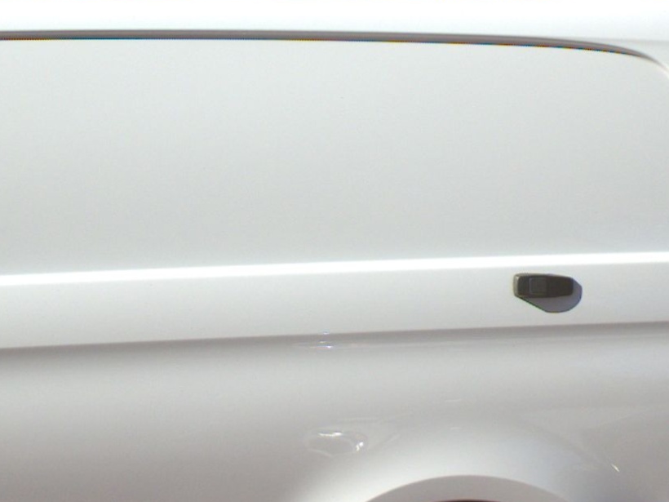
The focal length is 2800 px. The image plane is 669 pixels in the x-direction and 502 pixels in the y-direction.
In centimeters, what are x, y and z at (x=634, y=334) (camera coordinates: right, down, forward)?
(63, 17, 589)

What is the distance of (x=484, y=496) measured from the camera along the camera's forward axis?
5.89 m

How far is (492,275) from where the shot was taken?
19.6 ft

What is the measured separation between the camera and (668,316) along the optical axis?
586cm

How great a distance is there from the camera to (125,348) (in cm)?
602

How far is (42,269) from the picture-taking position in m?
6.08

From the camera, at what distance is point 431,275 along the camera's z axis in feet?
19.7

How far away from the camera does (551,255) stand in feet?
19.6

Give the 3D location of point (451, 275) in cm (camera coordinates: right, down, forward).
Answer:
(25, 5, 598)

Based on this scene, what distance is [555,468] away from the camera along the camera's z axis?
5.91 meters

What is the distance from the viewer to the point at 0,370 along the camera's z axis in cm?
603
